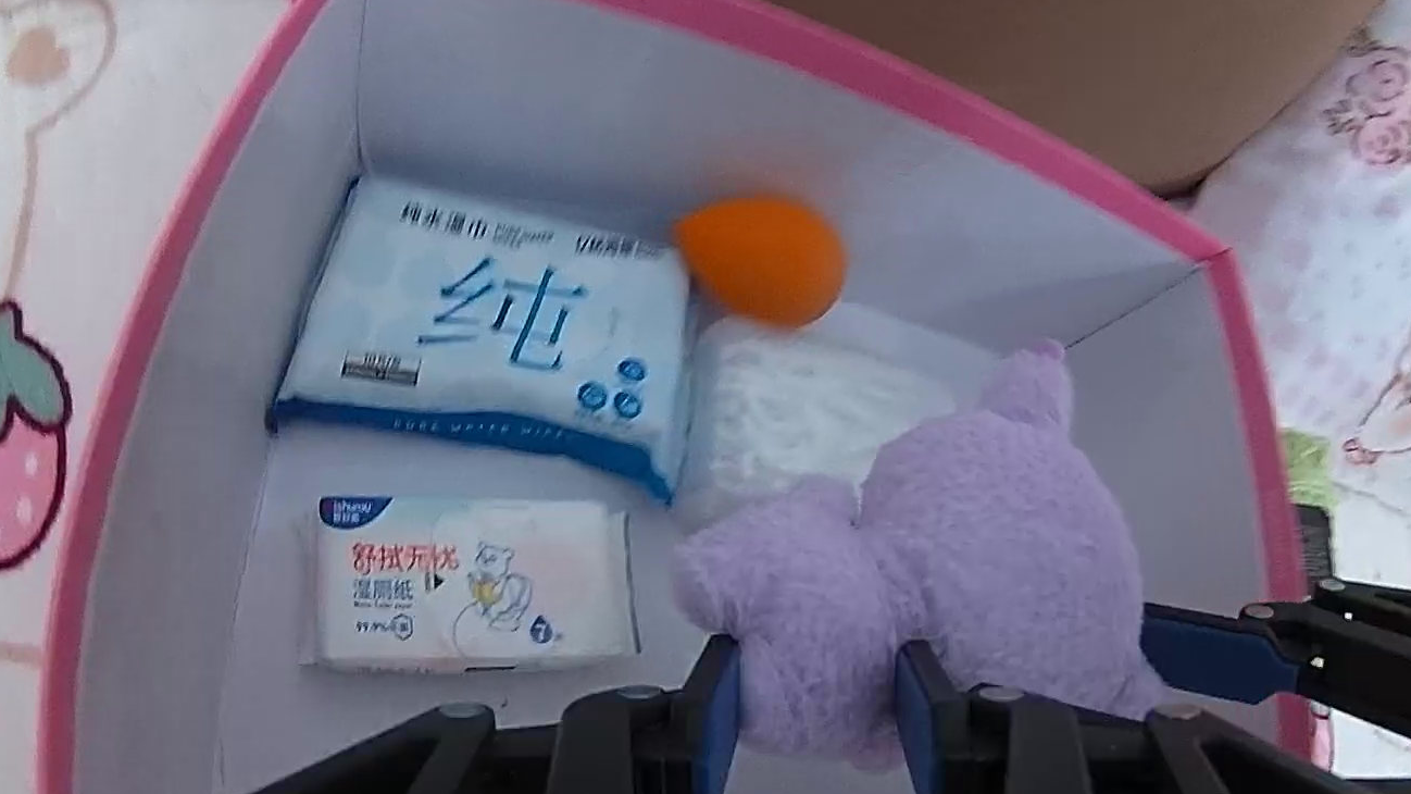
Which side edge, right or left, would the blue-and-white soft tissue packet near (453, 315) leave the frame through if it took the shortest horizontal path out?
Left
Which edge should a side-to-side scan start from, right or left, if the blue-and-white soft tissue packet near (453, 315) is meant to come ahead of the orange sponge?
Left
